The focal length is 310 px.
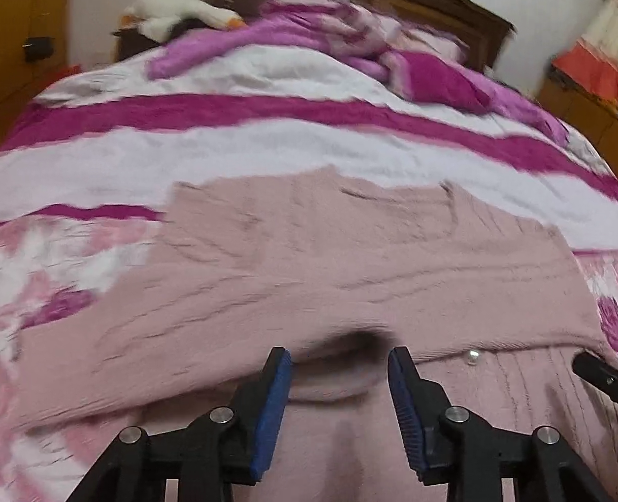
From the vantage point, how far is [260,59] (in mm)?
547

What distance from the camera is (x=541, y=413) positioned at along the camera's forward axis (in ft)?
0.531

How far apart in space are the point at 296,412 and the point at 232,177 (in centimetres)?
21.9

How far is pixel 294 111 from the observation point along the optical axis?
18.07 inches

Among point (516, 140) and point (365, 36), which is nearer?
point (516, 140)

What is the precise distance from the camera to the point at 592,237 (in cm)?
34.8

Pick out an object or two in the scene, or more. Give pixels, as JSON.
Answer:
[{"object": "plush goose", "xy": [177, 11]}]

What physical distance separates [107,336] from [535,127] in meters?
0.965

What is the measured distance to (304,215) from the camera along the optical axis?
276 mm

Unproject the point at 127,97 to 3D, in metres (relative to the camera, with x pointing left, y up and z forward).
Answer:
(0.361, 0.306, 0.486)

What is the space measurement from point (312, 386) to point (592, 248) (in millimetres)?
470

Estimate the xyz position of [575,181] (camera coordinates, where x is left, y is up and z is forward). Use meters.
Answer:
(-0.524, 0.155, 0.447)

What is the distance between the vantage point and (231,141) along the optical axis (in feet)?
1.178

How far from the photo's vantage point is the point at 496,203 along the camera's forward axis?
14.51 inches

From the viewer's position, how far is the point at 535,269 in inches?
10.84

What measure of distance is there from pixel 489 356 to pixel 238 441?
0.649 feet

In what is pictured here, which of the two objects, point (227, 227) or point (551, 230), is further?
point (551, 230)

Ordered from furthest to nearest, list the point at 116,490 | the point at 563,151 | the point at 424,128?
the point at 563,151 → the point at 424,128 → the point at 116,490
